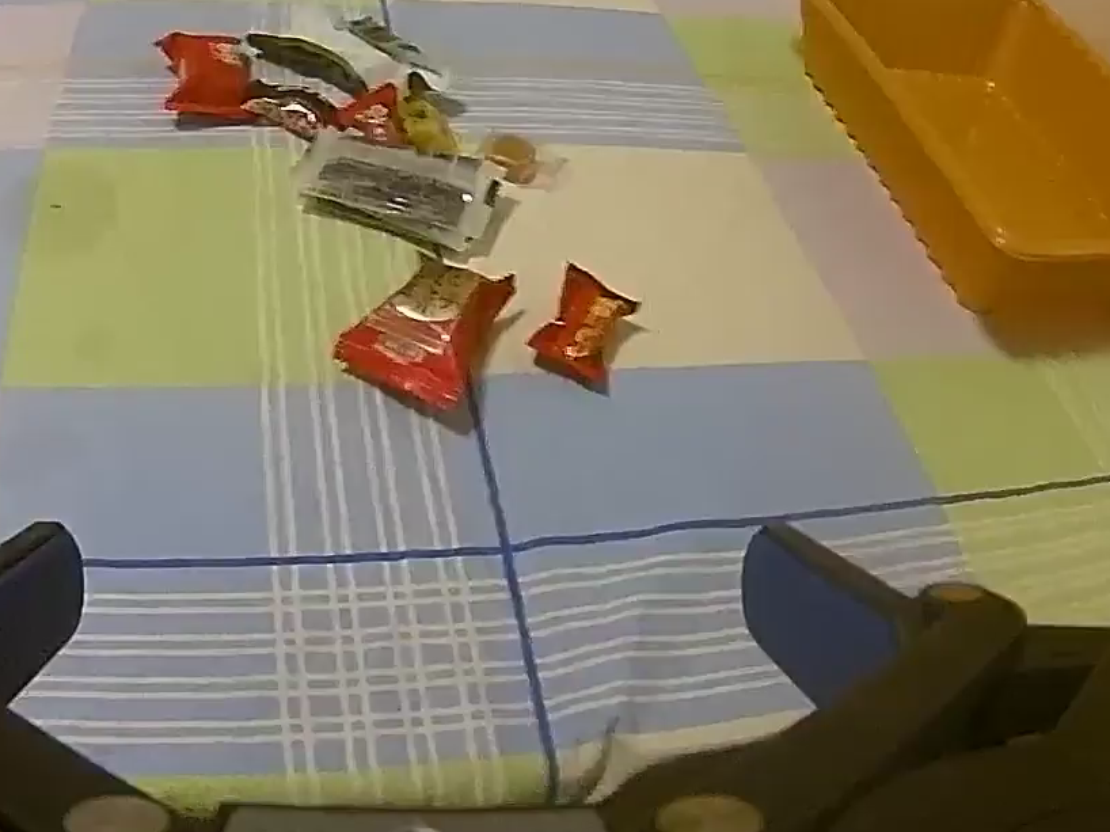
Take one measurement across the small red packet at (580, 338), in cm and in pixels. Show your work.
True size ~ 3.9 cm
Opposite edges: (562, 376), (606, 287)
Apparent size = sqrt((606 - 562)**2 + (376 - 287)**2) = 99 px
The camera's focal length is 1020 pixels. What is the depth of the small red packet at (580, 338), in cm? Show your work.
Depth = focal length * true size / apparent size = 1020 * 3.9 / 99 = 40.2 cm
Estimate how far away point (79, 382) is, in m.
0.363
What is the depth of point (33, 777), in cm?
6.3
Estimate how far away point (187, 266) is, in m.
0.414
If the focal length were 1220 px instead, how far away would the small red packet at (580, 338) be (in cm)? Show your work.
Depth = focal length * true size / apparent size = 1220 * 3.9 / 99 = 48.1 cm
